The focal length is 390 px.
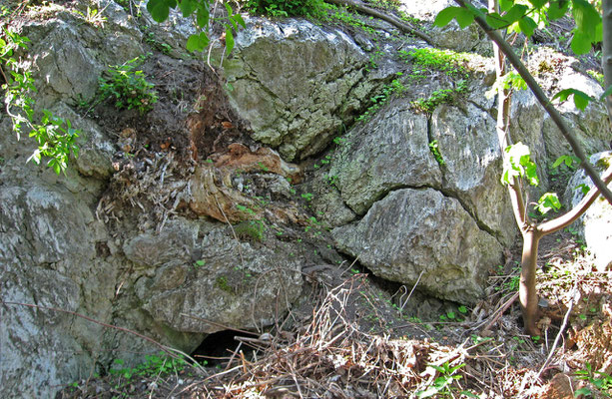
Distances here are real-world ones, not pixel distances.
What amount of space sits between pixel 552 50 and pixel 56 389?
809 centimetres

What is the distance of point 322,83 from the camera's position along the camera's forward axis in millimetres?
5324

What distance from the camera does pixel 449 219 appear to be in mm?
4348

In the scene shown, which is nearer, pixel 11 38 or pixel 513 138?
pixel 11 38

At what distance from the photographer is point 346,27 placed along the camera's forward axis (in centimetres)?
596

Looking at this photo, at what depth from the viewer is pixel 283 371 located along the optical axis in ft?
10.0

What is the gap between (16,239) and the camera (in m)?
3.21

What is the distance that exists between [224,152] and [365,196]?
70.0 inches

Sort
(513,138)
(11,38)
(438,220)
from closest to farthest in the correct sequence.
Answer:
1. (11,38)
2. (438,220)
3. (513,138)

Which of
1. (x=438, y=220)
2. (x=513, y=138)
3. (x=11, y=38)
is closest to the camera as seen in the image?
(x=11, y=38)

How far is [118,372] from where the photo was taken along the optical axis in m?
3.30

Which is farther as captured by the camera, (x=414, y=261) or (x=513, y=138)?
(x=513, y=138)

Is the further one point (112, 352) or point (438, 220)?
point (438, 220)

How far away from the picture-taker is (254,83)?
5.07m

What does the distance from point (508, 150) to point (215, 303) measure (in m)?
2.82

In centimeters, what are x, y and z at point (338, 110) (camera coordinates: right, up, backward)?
(46, 124, -540)

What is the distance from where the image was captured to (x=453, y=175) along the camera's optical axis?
4.58 metres

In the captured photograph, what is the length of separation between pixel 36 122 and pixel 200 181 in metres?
1.59

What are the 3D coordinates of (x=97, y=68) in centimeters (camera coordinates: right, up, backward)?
(-223, 140, -414)

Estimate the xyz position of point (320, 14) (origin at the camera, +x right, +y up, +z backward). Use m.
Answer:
(0.22, 2.78, -5.82)

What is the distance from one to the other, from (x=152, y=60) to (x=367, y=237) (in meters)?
3.28

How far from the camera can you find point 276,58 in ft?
16.9

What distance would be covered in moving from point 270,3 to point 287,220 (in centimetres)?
316
